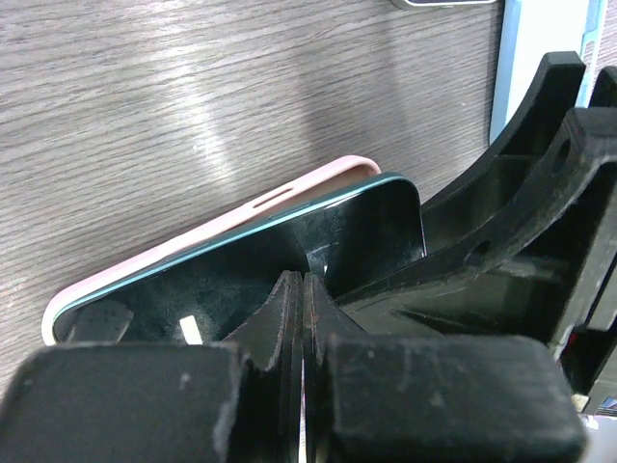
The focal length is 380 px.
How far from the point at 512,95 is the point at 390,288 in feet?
0.483

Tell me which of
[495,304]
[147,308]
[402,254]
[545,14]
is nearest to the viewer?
[495,304]

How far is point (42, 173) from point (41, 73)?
32mm

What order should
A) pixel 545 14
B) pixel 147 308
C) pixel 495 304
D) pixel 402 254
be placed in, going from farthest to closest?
1. pixel 545 14
2. pixel 402 254
3. pixel 147 308
4. pixel 495 304

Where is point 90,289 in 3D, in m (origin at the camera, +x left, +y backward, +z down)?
(0.078, -0.133, 0.020)

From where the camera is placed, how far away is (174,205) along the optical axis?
149 millimetres

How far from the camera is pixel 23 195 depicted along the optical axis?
0.125 metres

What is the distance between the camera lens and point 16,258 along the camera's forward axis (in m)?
0.129

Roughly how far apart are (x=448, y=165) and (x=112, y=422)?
0.212 meters

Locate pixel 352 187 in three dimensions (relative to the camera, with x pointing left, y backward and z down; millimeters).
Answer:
(-17, -154, -19)

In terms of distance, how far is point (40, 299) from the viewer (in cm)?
13.6

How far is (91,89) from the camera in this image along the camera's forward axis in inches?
4.95

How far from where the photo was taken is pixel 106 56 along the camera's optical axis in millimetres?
125

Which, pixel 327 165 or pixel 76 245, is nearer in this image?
pixel 76 245

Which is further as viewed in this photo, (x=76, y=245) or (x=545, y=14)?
(x=545, y=14)

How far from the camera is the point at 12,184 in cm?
12.3

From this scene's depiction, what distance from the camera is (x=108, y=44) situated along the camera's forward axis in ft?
0.409

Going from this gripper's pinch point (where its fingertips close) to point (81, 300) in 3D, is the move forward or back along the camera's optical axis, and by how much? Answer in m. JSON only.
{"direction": "back", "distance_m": 0.019}

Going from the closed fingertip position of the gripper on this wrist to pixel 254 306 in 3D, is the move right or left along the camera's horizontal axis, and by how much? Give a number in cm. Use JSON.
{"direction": "left", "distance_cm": 1.9}

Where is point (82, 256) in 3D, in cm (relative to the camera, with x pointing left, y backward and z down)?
(8.4, -13.9, 0.8)

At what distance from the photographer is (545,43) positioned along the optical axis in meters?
0.215

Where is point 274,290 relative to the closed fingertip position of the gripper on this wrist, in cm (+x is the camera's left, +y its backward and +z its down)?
(0.8, 2.8, 0.0)

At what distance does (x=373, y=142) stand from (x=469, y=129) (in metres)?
0.067

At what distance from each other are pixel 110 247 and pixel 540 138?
0.162m

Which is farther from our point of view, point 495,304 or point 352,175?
point 352,175

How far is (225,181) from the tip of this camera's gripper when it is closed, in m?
0.051

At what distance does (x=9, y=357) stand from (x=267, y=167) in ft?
0.395
